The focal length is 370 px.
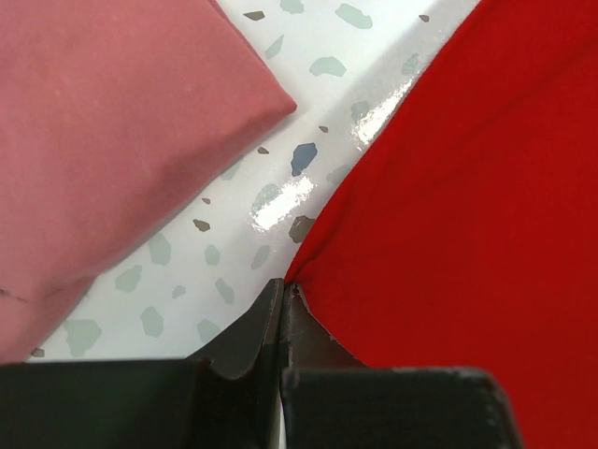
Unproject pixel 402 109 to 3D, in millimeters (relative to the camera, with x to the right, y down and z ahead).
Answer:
(47, -57, 176)

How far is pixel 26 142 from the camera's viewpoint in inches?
7.19

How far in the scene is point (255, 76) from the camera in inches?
6.59

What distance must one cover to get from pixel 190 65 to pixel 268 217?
0.084m

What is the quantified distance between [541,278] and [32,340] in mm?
294

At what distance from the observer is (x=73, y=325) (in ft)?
0.736

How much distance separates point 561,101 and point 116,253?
23.9cm

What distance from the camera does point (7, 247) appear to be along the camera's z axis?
19.1cm

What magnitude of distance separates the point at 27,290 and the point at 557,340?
28.8 centimetres

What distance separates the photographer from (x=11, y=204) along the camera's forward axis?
0.614 ft

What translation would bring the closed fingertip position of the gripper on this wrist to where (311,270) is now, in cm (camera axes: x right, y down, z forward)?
(1.2, -0.1, 4.8)

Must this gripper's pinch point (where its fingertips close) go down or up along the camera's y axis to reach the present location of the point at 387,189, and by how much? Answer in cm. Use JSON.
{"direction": "up", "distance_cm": 4.4}

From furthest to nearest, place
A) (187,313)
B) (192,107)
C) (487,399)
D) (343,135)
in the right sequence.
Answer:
(187,313), (343,135), (192,107), (487,399)

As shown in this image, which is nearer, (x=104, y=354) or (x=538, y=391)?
(x=538, y=391)

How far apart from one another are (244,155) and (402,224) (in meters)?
0.092

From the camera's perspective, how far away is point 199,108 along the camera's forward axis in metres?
0.170

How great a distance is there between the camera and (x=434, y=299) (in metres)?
0.199

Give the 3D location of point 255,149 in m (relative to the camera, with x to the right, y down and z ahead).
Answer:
(-0.027, -0.042, 0.196)

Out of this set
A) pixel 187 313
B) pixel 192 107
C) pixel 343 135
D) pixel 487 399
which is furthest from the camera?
pixel 187 313

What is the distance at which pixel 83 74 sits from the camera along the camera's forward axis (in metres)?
0.175

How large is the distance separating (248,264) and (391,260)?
0.079 m

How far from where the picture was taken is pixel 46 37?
0.572ft

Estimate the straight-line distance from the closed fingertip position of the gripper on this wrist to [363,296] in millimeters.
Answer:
65

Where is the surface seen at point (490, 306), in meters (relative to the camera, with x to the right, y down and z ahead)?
(0.102, 0.043, 0.199)

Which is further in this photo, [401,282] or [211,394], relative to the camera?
[401,282]

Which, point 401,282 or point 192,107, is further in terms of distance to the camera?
point 401,282

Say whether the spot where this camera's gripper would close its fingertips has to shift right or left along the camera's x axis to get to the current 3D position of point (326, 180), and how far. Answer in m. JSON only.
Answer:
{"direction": "right", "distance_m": 0.020}
